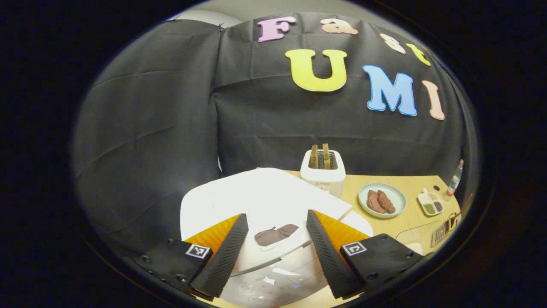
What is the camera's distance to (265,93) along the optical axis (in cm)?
71.8

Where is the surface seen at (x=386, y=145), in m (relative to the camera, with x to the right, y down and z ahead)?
(0.616, -0.068, 0.568)

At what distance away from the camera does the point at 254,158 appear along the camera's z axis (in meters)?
0.88

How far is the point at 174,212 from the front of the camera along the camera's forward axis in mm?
626

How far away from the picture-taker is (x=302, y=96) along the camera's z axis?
0.66 metres

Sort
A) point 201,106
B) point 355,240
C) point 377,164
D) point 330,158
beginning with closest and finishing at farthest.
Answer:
point 355,240, point 330,158, point 377,164, point 201,106

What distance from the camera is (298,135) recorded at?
0.74 metres

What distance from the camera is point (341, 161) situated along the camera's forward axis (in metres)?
0.45

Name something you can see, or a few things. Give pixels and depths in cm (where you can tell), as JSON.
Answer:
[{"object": "toaster", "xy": [322, 170], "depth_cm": 39.7}, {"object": "plate", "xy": [396, 198]}]

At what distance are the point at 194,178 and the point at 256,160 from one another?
0.45 metres

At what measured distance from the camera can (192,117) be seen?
718 mm

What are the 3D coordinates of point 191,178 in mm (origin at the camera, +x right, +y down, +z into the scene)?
(-543, 163, 758)

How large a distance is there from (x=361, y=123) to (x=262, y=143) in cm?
59.2

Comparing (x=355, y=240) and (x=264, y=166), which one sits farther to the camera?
(x=264, y=166)

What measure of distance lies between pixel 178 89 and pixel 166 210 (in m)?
0.84

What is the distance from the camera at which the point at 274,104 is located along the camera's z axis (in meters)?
0.72

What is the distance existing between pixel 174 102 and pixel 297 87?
715 mm

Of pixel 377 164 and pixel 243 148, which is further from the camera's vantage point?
pixel 243 148
